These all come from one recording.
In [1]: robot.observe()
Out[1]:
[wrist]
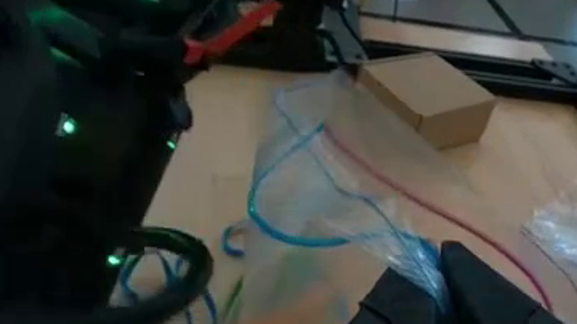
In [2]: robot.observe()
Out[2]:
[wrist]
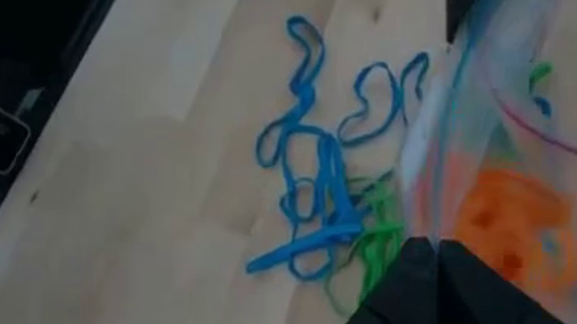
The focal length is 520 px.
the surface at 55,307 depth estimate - 39 centimetres.
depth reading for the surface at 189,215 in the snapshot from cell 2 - 39 centimetres.
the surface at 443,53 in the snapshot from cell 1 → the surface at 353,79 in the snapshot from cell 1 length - 16 centimetres.
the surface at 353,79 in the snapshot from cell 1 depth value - 60 centimetres.
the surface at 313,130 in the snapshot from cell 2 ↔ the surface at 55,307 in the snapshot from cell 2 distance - 22 centimetres.
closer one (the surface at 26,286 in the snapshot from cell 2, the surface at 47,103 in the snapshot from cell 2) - The surface at 26,286 in the snapshot from cell 2.
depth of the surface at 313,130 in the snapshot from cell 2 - 39 centimetres.
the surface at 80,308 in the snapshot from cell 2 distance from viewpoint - 39 centimetres.
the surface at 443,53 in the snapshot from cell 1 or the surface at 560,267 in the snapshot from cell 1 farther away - The surface at 443,53 in the snapshot from cell 1.
